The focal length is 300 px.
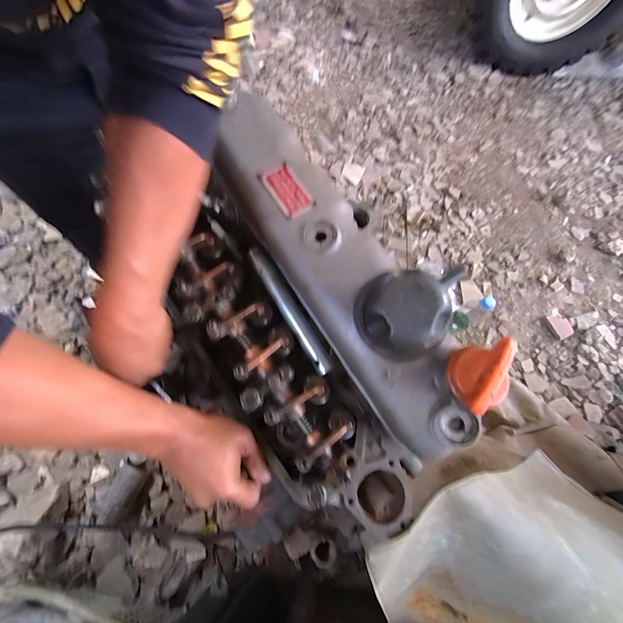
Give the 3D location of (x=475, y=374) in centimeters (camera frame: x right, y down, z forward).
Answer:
(13.4, 5.1, 24.2)

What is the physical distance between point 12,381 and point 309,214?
0.886ft

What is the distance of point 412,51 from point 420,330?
2.144m

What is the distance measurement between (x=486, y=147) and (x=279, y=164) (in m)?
1.439

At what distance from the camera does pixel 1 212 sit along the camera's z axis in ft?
3.627

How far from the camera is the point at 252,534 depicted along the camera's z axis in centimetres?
42.3

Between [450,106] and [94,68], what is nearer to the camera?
[94,68]

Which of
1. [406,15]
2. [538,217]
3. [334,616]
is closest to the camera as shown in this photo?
[334,616]

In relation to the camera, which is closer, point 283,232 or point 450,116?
point 283,232

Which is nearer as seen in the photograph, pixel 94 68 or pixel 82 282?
pixel 94 68

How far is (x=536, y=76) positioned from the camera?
1547 millimetres

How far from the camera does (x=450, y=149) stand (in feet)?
4.447

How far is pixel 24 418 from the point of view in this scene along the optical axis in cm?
19.8

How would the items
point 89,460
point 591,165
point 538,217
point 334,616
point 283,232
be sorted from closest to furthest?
1. point 283,232
2. point 334,616
3. point 89,460
4. point 538,217
5. point 591,165

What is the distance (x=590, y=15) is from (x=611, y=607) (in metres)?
1.996

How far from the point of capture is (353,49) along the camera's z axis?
1.607 metres

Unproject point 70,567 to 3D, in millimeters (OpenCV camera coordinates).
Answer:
(-598, 635, 737)

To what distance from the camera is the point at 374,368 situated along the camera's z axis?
0.281 metres

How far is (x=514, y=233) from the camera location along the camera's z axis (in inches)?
45.80

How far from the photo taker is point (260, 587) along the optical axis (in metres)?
0.691

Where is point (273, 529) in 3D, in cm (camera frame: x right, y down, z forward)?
(-5.1, 29.4, 40.1)

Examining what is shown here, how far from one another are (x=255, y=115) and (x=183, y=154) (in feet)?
0.514

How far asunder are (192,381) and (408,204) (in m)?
1.072
